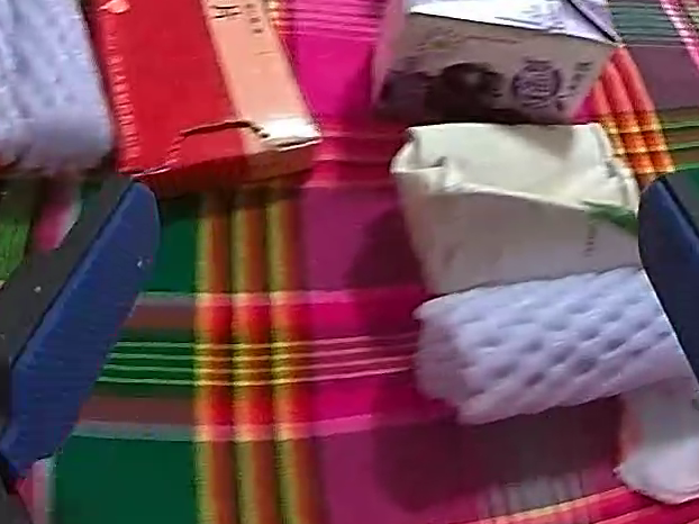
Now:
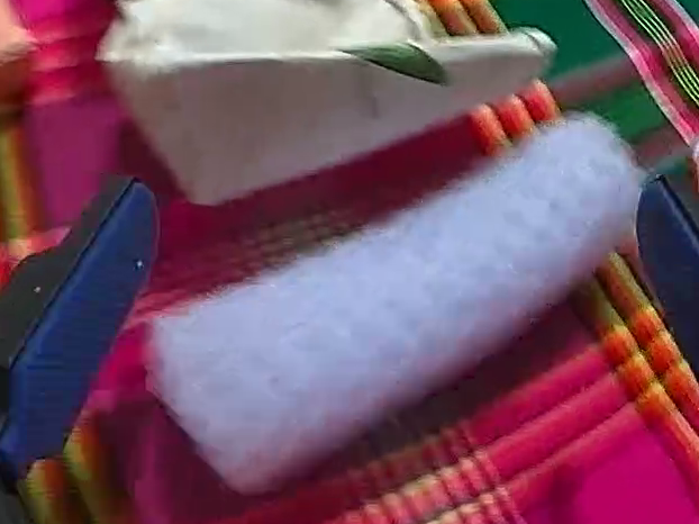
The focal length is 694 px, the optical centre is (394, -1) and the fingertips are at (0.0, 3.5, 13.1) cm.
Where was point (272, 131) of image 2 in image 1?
[511, 251]
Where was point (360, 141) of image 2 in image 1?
[574, 272]
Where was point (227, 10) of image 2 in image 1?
[489, 150]
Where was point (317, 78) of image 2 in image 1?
[553, 218]
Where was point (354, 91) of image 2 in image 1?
[577, 233]
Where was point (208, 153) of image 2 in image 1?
[459, 258]
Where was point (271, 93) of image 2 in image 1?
[516, 223]
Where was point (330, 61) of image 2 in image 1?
[566, 207]
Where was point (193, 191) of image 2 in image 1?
[438, 283]
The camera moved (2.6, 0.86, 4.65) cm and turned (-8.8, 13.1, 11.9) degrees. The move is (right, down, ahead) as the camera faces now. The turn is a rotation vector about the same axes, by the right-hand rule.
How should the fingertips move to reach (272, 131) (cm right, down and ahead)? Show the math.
Match in image 1: (511, 251)
Lens distortion: too large to triangulate
Estimated depth ≈ 13.5 cm
Right of the camera = (x − centre x) × depth ÷ focal length = (272 − 394) × 13.5 ÷ 694 = -2.4 cm
Down from the camera = (y − centre y) × depth ÷ focal length = (131 − (-1)) × 13.5 ÷ 694 = 2.6 cm
From the fingertips = (right, down, depth) − fingertips = (-2.4, 2.6, 13.5) − (0.0, 3.5, 13.1) = (-2.4, -0.9, 0.4) cm
Would closing now pinch that exact spot? maybe
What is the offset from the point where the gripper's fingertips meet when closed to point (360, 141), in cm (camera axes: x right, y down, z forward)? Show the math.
Match in image 1: (574, 272)
Lens distortion: too large to triangulate
Estimated depth ≈ 14.3 cm
Right of the camera = (x − centre x) × depth ÷ focal length = (360 − 394) × 14.3 ÷ 694 = -0.7 cm
Down from the camera = (y − centre y) × depth ÷ focal length = (141 − (-1)) × 14.3 ÷ 694 = 2.9 cm
From the fingertips = (right, down, depth) − fingertips = (-0.7, 2.9, 14.3) − (0.0, 3.5, 13.1) = (-0.7, -0.6, 1.2) cm
Would closing now pinch that exact spot? maybe
